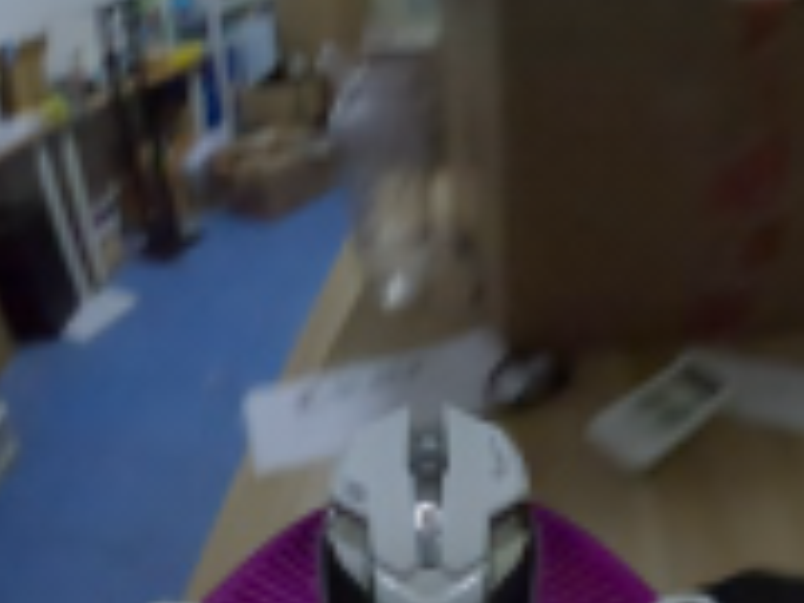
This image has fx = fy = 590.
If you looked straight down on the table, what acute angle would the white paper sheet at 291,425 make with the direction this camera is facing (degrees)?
71 deg.
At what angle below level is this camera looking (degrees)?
31 deg.
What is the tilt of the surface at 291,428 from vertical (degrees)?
88 deg.
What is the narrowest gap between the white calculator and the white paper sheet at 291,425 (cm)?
9.6 cm.
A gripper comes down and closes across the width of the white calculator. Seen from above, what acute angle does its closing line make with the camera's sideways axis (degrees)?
60 deg.
